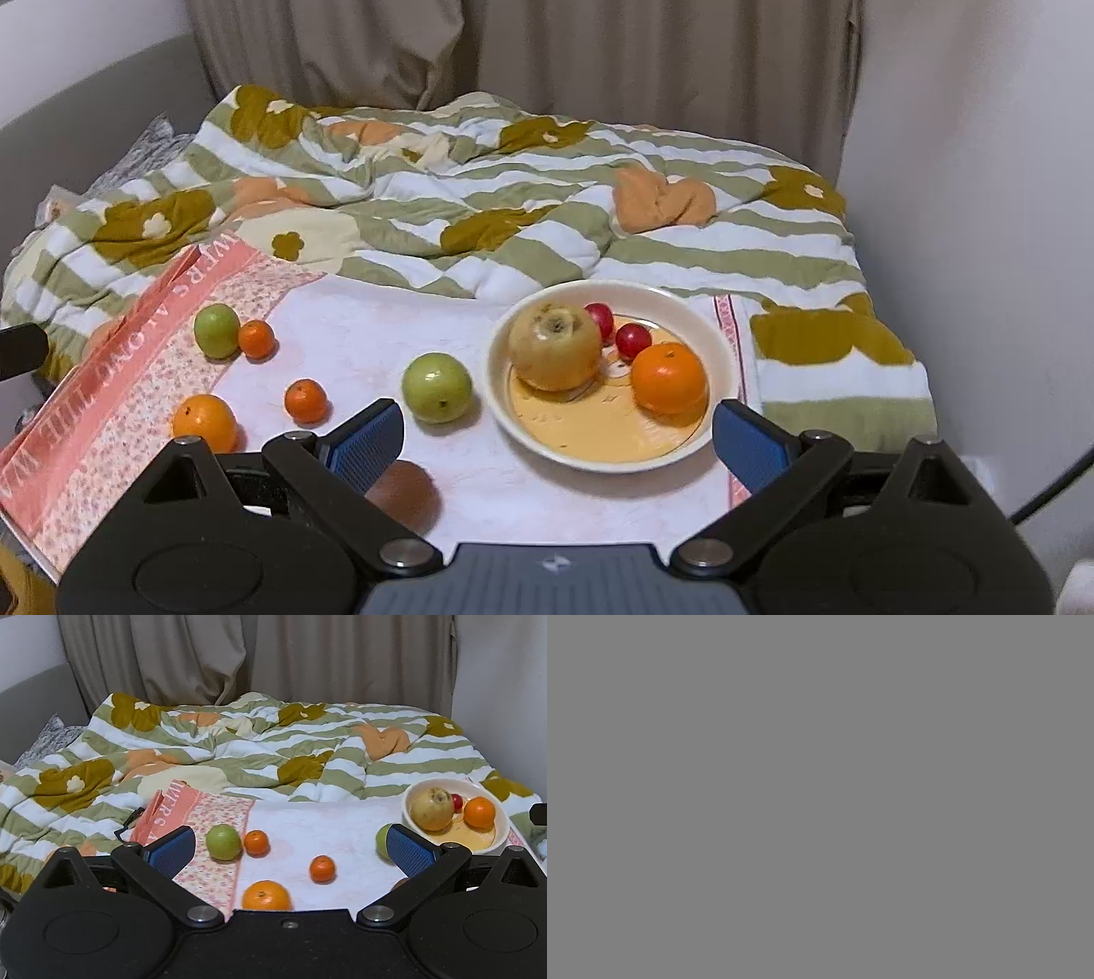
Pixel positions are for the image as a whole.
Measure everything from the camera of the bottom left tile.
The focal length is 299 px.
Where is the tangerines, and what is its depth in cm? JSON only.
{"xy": [322, 868], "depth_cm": 37.0}
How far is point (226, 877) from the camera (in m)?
0.390
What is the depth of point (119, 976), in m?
0.036
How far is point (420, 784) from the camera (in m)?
0.508
